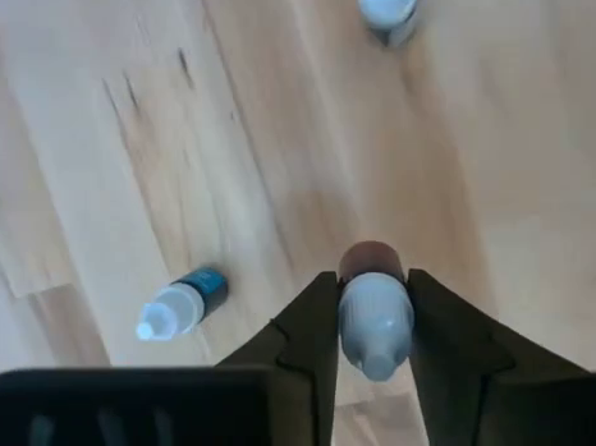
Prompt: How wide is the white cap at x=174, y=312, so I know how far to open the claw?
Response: 1.5 cm

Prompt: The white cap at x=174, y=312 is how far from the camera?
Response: 14.1 cm

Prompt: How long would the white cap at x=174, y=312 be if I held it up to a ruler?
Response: 2.3 cm

